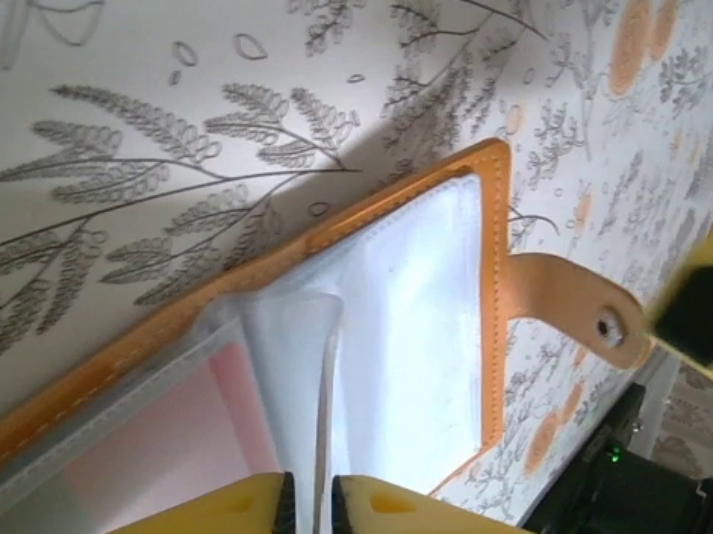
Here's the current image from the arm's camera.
Q1. What is the distance between the camera and the card holder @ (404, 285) (mm)? No need to be exact.
A1. 138 millimeters.

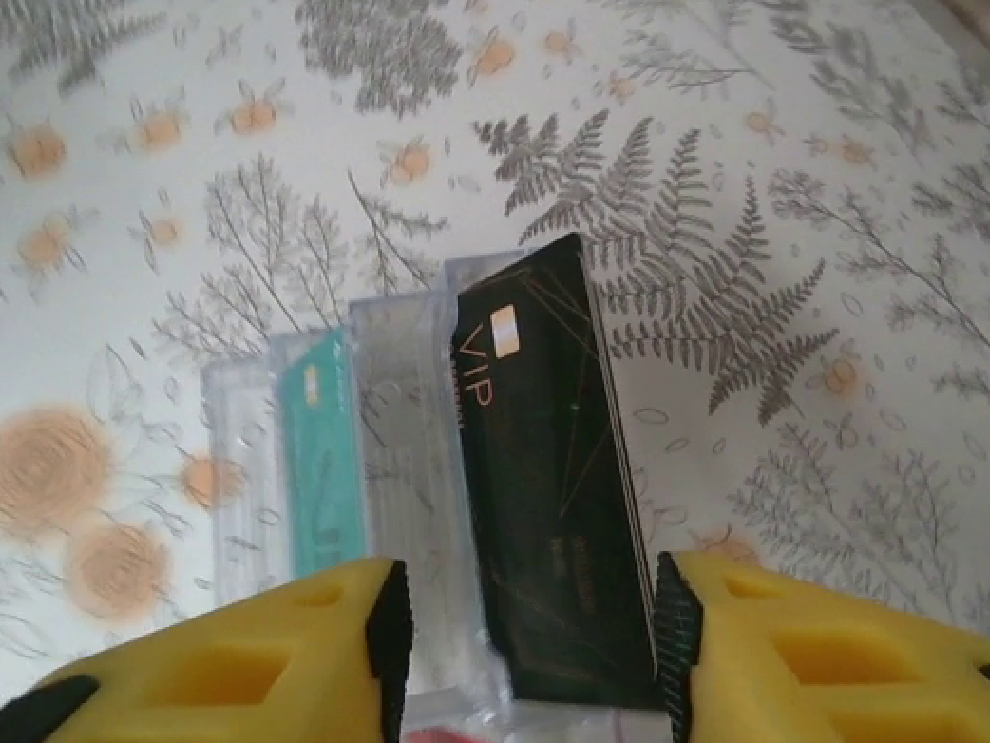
Q2. What is the distance between the camera and the thin dark credit card (mm)? No need to be exact.
A2. 159 millimeters.

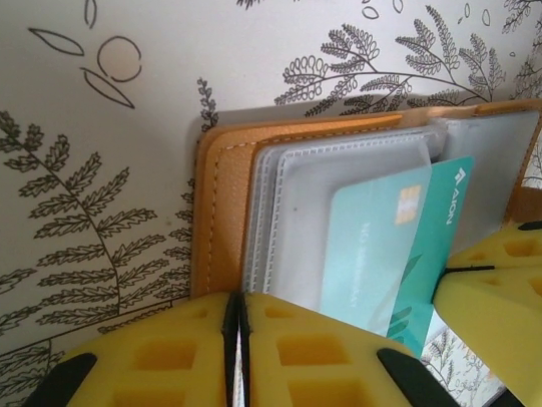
Q3. What is the distance between the camera and the teal card @ (451, 175) (mm)? No need to be exact.
A3. 112 millimeters.

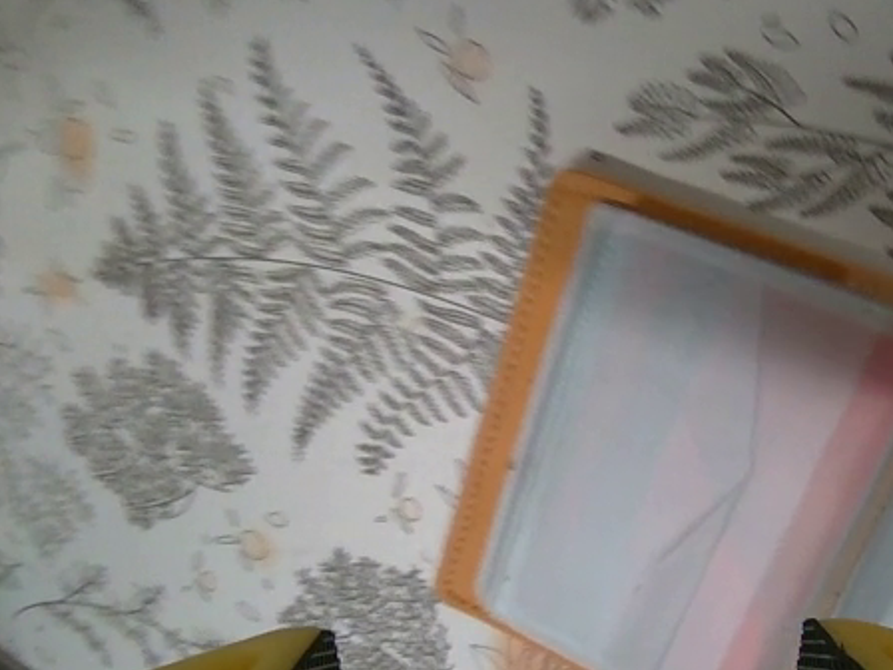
Q4. What is the distance between the camera and the card holder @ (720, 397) (mm)? No need to be exact.
A4. 142 millimeters.

